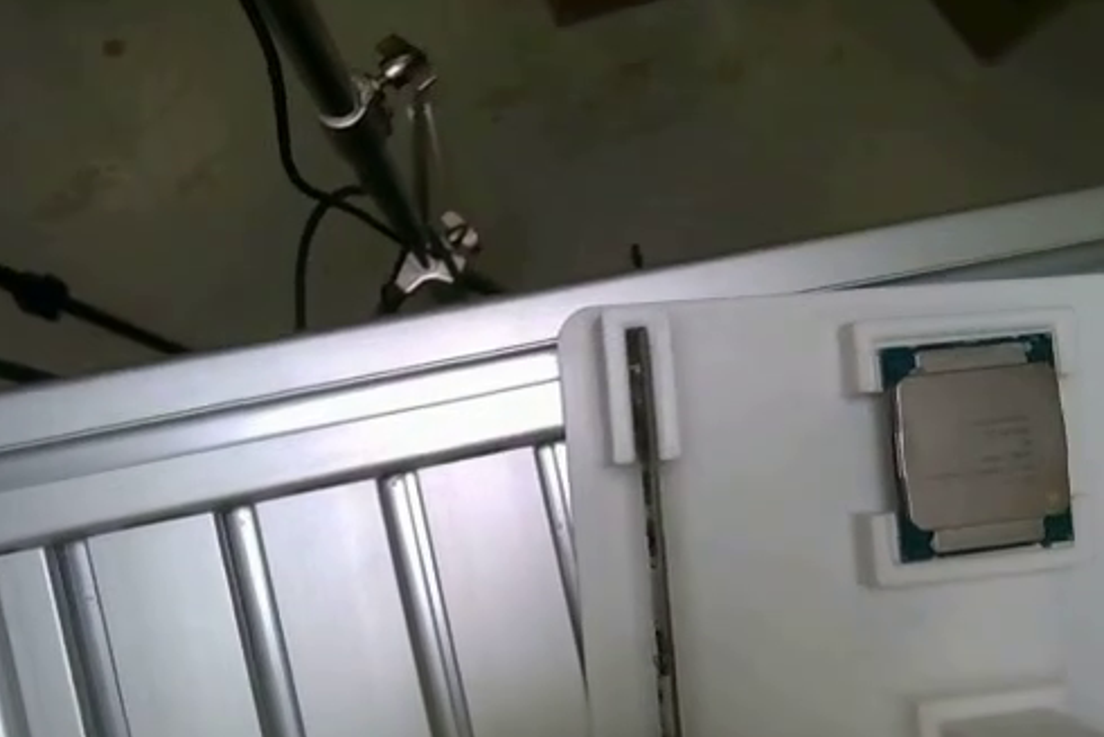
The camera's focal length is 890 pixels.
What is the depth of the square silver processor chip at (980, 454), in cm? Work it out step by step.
Actual size ≈ 4.9 cm
Opposite edges: (971, 345), (989, 547)
Apparent size = √((989 - 971)² + (547 - 345)²) = 203 px
Distance = focal length · actual size / apparent size = 890 · 4.9 / 203 = 21.5 cm
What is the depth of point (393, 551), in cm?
22.1
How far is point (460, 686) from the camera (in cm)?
22.3
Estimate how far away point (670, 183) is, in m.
1.086
